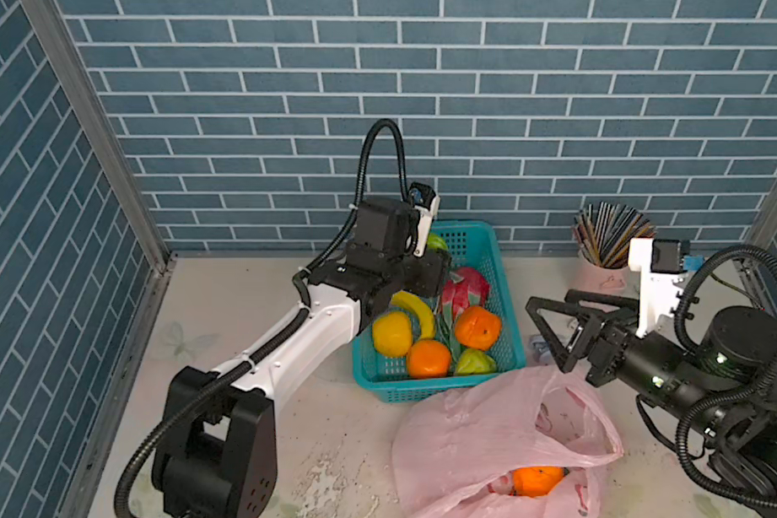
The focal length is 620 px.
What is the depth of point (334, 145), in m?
1.07
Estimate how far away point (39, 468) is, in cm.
89.5
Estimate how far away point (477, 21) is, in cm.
91.6
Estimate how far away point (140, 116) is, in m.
1.03
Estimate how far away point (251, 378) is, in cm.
54.7
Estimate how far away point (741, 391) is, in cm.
48.9
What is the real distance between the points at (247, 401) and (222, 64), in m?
0.66
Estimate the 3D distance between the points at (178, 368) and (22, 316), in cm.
26.5
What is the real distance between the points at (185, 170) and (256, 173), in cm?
12.9
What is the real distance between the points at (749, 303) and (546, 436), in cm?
66.1
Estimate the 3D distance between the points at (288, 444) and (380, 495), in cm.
17.1
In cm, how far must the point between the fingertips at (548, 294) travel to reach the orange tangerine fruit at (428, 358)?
42.8
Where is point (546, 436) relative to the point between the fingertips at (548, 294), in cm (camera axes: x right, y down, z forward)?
1.5, 16.6, 9.7
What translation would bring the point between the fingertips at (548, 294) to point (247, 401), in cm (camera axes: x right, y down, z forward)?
-27.5, 9.3, -11.6
